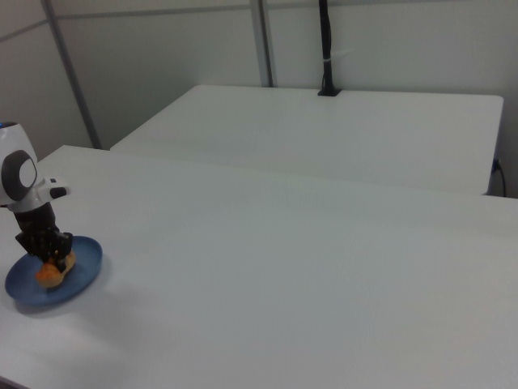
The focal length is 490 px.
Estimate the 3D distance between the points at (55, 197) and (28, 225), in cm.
8.1
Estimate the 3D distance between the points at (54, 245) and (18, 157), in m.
0.261
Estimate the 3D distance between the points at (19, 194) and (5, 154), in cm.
7.8
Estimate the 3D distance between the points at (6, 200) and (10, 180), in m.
0.043
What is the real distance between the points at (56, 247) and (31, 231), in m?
0.076
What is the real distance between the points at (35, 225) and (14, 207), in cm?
5.8
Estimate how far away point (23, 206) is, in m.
1.006
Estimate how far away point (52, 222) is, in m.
1.066
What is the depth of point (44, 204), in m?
1.058
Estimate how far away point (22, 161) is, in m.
0.921
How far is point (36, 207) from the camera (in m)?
1.032
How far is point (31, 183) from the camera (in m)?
0.943
